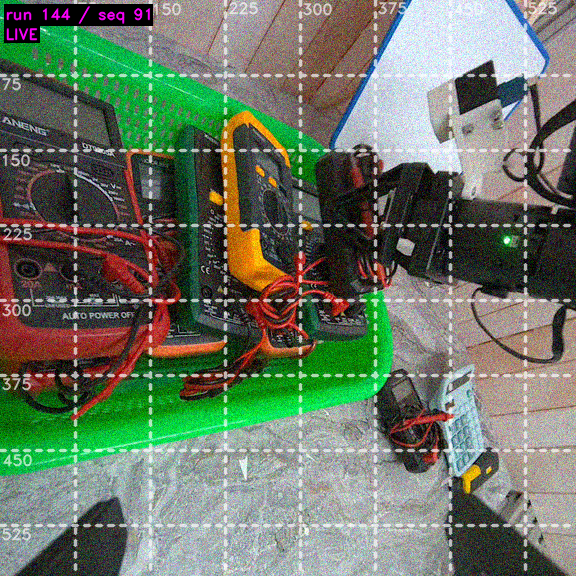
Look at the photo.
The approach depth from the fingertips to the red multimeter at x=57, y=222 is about 12.7 cm.
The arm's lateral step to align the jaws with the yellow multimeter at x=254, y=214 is 2.3 cm to the left.
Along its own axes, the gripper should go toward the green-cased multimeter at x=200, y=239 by 6.4 cm to the left and 1.8 cm up.
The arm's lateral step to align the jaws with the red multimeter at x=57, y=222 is 12.4 cm to the left.
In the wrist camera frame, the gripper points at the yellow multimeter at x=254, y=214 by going up.
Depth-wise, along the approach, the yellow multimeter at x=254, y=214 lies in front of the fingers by 19.5 cm.
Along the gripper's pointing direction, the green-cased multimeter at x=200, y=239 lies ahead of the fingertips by 19.3 cm.
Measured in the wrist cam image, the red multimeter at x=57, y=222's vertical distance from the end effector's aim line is 4.5 cm up.
